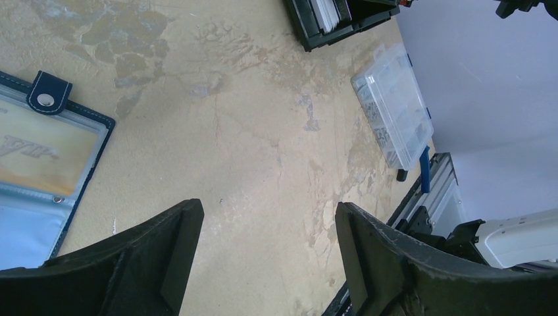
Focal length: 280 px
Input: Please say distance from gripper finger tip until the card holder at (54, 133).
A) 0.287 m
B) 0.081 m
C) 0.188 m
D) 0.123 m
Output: C)
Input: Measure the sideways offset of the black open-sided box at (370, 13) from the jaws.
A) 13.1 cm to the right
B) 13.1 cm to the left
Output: A)
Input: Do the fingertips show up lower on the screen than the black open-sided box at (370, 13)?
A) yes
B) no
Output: A)
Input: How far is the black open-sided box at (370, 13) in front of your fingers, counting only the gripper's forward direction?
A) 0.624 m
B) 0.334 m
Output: B)
